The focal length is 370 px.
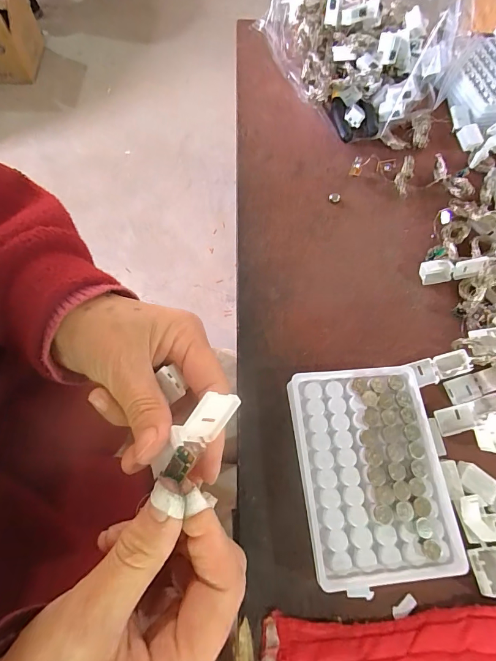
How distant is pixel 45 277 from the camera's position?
0.687 feet

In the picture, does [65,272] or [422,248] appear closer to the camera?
[65,272]

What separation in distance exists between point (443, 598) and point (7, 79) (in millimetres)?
1927

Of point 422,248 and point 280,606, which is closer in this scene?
point 280,606

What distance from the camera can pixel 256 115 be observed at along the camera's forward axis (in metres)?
0.41

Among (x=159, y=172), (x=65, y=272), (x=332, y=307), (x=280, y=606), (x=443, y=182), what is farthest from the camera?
(x=159, y=172)

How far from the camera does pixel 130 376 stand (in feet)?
0.64

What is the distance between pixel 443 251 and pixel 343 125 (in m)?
0.19

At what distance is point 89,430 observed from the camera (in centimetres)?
33.9

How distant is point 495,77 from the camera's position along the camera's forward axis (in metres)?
0.42

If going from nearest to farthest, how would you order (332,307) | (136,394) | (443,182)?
(136,394)
(332,307)
(443,182)

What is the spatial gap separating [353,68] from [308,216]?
0.19 m

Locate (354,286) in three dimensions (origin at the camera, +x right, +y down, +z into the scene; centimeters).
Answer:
(10.0, -4.3, 34.1)

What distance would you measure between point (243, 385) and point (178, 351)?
96mm

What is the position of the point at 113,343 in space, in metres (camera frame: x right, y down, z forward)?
(-0.073, 0.005, 0.201)

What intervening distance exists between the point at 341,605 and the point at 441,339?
0.687 ft

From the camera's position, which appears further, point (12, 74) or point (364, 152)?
point (12, 74)

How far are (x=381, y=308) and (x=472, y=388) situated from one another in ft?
0.31

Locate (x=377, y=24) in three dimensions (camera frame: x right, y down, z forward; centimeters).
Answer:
(14.6, -34.6, 38.0)

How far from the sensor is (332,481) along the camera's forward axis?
255 mm

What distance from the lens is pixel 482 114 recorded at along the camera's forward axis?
39.5cm

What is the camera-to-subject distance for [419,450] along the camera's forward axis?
0.26 metres

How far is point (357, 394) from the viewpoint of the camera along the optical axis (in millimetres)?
276
